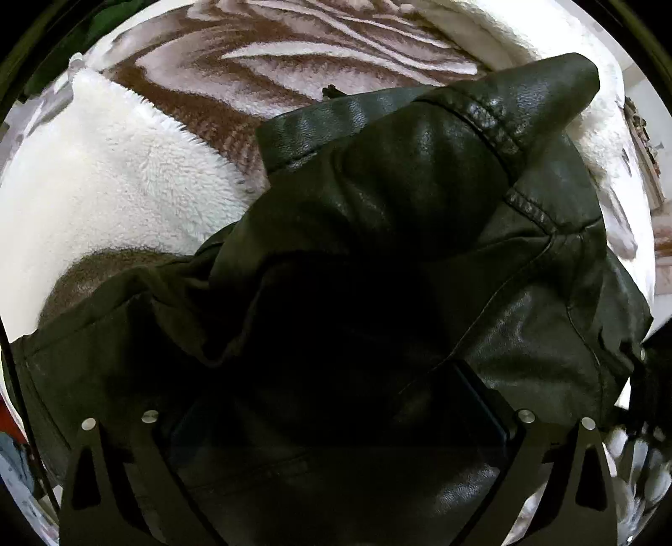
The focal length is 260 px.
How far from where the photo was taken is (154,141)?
246 mm

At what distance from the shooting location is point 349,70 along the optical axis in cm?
30.3

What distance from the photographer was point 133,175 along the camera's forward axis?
0.241 metres

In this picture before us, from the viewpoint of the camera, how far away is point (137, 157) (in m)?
0.243

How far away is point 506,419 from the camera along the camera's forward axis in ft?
0.203

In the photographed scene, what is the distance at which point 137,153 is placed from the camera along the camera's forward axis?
0.799ft

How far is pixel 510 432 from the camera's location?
5.6 centimetres

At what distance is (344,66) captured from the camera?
30.3 cm
